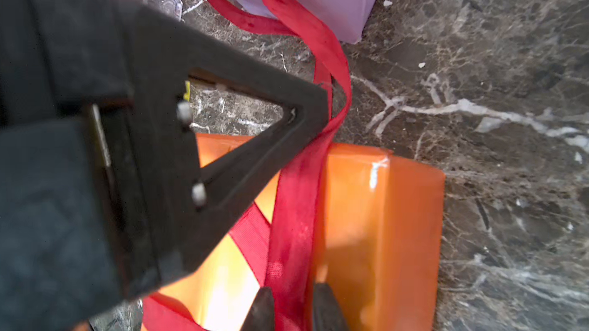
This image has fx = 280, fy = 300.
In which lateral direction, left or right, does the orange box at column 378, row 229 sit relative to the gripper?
For the orange box at column 378, row 229, it's right.

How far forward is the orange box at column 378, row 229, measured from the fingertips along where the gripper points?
The orange box at column 378, row 229 is 0.6 cm ahead.

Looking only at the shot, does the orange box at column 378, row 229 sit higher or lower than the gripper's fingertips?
In the shot, the orange box at column 378, row 229 appears higher than the gripper's fingertips.

